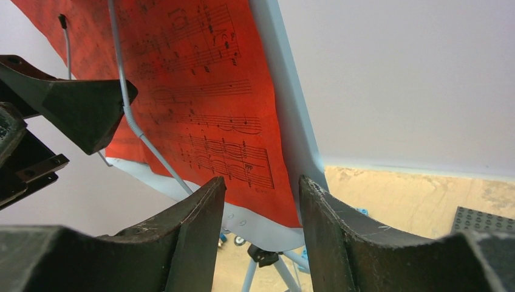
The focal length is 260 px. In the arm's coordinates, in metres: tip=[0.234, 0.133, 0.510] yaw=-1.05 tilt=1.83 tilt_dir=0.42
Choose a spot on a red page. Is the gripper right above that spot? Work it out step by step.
Red page: at (195, 62)
Where the gripper would land: (272, 223)
Gap right in the image ≈ -0.009 m
Gap up in the image ≈ 0.038 m
Image right, in the arm's axes = (cos(yaw), sin(yaw)) = (cos(-1.05), sin(-1.05)) = (0.498, -0.867)
Image up, in the arm's axes = (-sin(yaw), cos(yaw)) = (0.867, 0.498)
Move = gap right × image right + gap up × image up = -0.009 × (0.498, -0.867) + 0.038 × (0.867, 0.498) = (0.028, 0.027) m
Target = tip + move = (0.234, 0.133) + (0.028, 0.027) = (0.262, 0.160) m
Length of the move = √(0.028² + 0.027²) = 0.039 m
Lined up (within 0.02 m)? 0.039 ≥ 0.02, so no
